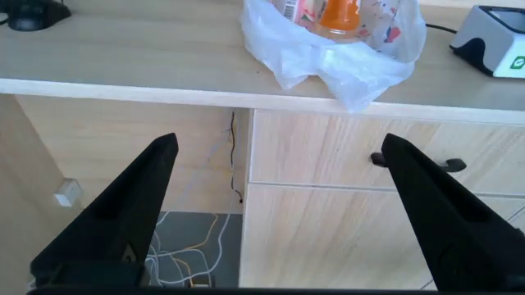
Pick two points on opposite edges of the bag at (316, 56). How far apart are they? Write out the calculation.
Physical size ≈ 20.9 cm
Edge pixels: (253, 56), (418, 56)
Size in pixels = 418 − 253 = 165 px
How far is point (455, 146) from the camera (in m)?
0.375
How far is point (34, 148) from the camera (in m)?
0.931
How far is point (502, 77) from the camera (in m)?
0.406
